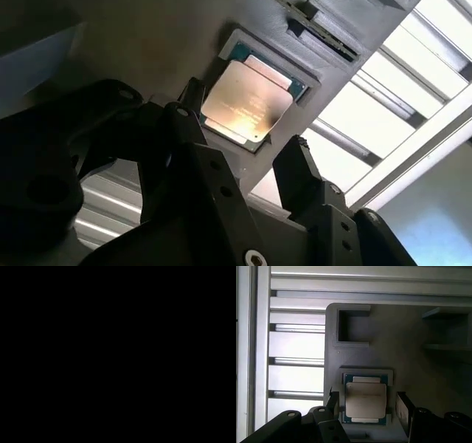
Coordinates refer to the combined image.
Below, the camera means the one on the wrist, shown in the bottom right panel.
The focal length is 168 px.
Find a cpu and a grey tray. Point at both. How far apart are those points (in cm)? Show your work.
Cpu: at (365, 400), depth ≈ 17.4 cm
Grey tray: at (409, 361), depth ≈ 18.6 cm
Gap in the image plane ≈ 6.4 cm
Depth gap = 18.6 - 17.4 = 1.2 cm
Distance = sqrt(gap in the image plane^2 + depth gap^2) = sqrt(6.4^2 + 1.2^2) = 6.5 cm
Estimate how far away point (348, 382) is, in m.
0.176
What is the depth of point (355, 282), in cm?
19.2
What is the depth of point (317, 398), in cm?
19.7
